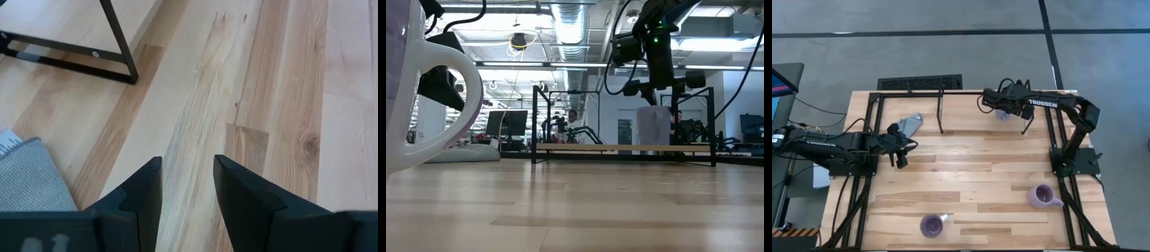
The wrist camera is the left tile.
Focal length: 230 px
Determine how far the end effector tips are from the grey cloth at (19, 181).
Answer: The grey cloth at (19, 181) is 6.1in away.
